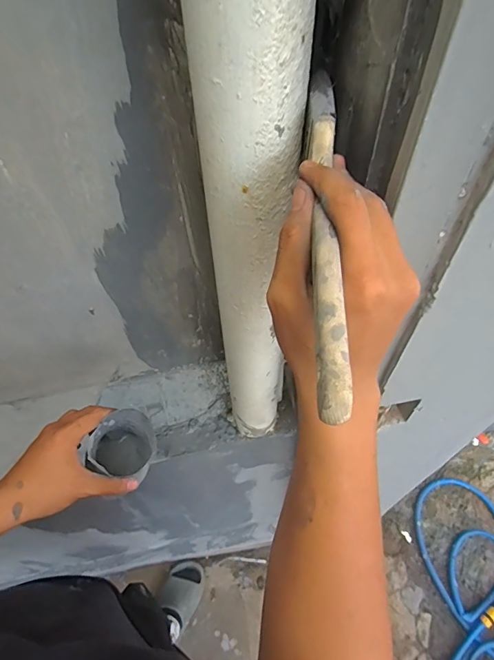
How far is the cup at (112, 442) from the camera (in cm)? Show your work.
Opposite edges: (78, 448), (156, 448)
Physical span across the line of sight ≈ 9.2 cm
Apparent span = 156 − 78 = 78 px
Focal length ≈ 420 px
Distance = focal length × physical span ÷ apparent span = 420 × 9.2 ÷ 78 = 49.5 cm
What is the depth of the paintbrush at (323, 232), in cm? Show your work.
Opposite edges: (316, 72), (338, 425)
Physical span across the line of sight ≈ 18.7 cm
Apparent span = √((338 − 316)² + (425 − 72)²) = 354 px
Distance = focal length × physical span ÷ apparent span = 420 × 18.7 ÷ 354 = 22.2 cm
